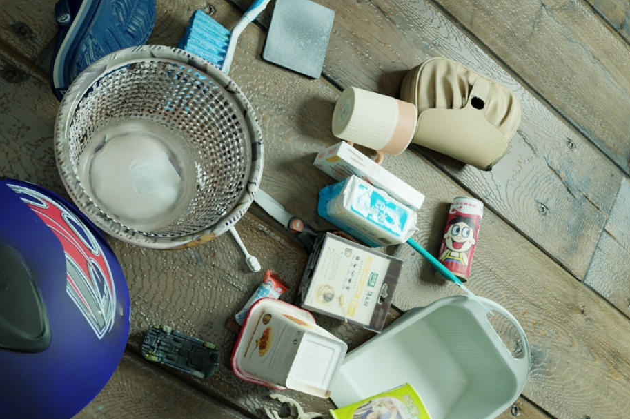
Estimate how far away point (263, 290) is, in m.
0.879
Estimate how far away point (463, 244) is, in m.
1.002
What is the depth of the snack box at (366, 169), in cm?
95.3
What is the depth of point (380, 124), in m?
0.933
